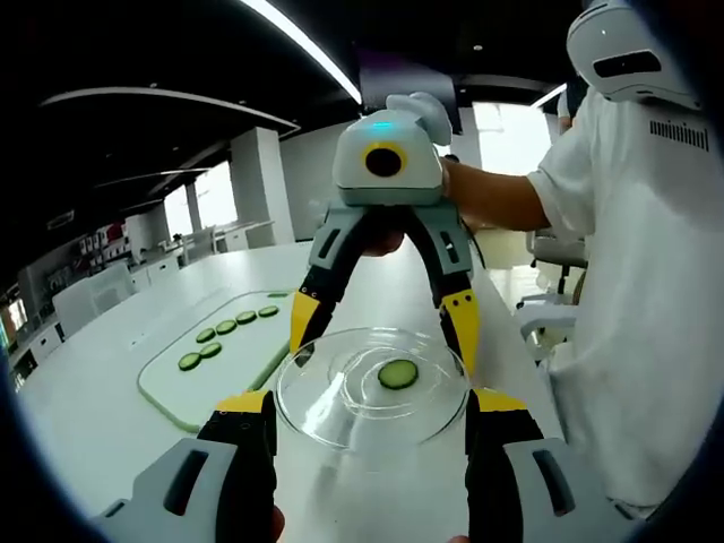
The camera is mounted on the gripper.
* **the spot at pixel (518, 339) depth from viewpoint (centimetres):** 20.2
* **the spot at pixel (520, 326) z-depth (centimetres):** 38.8
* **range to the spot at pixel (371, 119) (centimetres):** 13.4
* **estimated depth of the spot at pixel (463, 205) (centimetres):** 24.8
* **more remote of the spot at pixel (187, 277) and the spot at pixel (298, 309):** spot at pixel (187, 277)
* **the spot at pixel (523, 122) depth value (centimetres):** 341.8
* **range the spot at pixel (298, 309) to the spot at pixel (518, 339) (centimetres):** 20.9
